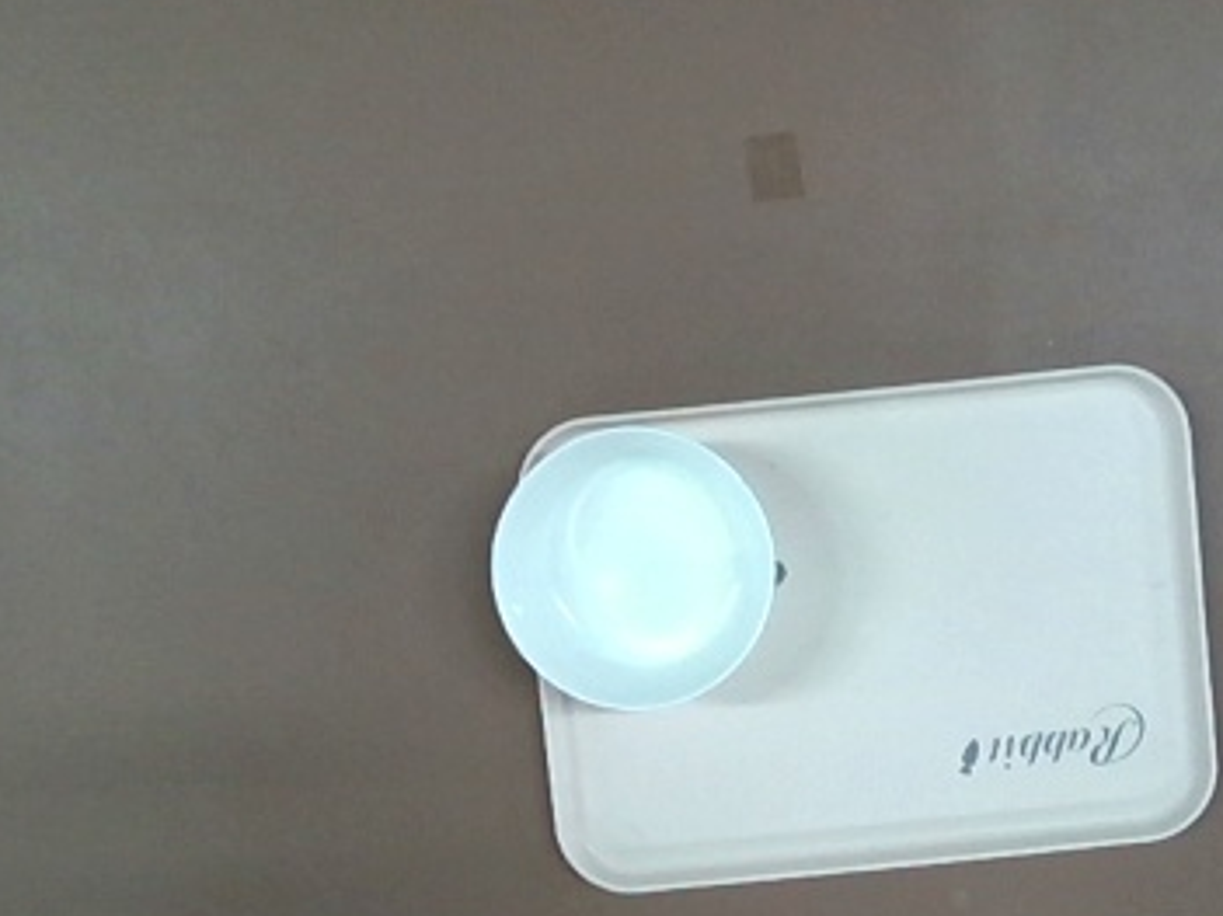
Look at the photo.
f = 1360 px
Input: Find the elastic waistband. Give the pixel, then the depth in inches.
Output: Not visible.
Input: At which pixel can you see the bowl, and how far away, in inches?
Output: column 632, row 569, 24 inches
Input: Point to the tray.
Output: column 1022, row 576
